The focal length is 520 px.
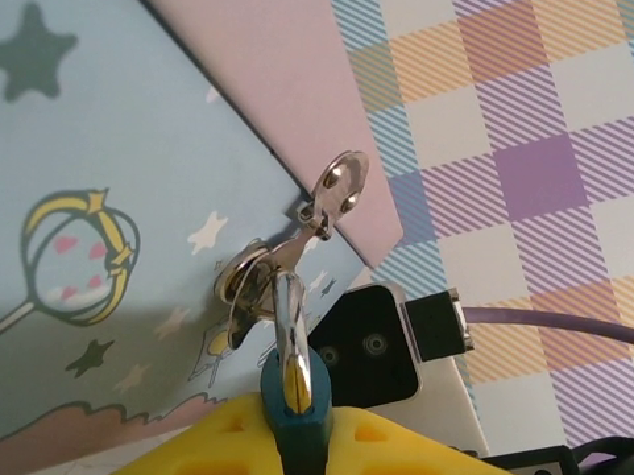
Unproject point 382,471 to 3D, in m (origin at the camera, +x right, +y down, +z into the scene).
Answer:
(0.009, 0.033, 0.072)

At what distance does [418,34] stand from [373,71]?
0.07 m

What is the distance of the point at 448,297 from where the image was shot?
187 millimetres

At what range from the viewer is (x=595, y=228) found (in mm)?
596

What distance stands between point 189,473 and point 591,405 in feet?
2.05

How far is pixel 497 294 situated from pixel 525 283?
3.4cm

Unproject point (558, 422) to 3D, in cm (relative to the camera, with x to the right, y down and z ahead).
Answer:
(27.3, 21.0, 58.7)

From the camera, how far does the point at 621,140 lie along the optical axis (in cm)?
59.7

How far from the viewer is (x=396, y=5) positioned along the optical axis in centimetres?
67.1

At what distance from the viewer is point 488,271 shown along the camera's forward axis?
61.9cm

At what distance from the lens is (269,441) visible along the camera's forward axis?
77 millimetres

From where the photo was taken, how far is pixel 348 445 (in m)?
0.08

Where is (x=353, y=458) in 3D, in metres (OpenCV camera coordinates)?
(0.005, 0.031, 0.072)

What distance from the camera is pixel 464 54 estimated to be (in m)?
0.65

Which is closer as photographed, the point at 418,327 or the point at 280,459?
the point at 280,459

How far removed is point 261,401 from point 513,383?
582 mm

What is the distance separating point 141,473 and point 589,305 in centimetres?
62.2

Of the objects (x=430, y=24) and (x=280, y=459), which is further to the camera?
(x=430, y=24)

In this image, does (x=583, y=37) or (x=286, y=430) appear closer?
(x=286, y=430)

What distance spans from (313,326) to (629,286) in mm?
540

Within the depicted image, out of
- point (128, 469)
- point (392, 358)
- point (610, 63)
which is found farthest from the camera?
point (610, 63)

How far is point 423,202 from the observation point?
2.106ft

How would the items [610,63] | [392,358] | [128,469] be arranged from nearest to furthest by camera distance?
[128,469]
[392,358]
[610,63]
